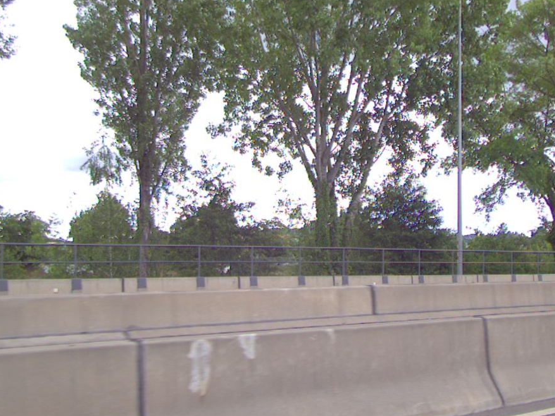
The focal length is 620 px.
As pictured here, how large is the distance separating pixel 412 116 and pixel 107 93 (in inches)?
563

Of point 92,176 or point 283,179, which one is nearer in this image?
point 92,176

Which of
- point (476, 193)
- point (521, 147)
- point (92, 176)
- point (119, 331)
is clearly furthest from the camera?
point (476, 193)

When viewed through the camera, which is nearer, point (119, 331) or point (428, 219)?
point (119, 331)

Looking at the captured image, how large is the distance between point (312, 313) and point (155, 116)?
16.2m

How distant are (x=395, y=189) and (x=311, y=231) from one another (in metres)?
9.75

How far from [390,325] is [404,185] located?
2925 centimetres

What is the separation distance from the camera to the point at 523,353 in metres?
6.34

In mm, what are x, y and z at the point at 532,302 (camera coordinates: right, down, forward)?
(2798, 999, 6862)

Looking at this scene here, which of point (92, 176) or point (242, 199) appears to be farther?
point (242, 199)

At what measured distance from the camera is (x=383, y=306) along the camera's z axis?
19.0 feet

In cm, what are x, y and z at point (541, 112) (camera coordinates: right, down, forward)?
(1508, -521, 3623)

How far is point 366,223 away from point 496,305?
1099 inches

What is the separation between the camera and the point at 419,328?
5.59 m

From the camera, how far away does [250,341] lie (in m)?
4.56

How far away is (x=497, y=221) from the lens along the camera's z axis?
43194 mm

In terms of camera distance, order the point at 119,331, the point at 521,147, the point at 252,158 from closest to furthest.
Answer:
the point at 119,331 → the point at 252,158 → the point at 521,147

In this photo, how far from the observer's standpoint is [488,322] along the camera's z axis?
20.1 ft

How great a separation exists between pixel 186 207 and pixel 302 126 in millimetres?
6182

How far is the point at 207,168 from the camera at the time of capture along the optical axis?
28146 millimetres

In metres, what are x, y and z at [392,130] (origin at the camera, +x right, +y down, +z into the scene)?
(5.21, -3.36, 28.61)

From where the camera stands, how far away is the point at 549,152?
3907cm

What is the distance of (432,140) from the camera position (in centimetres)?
2899
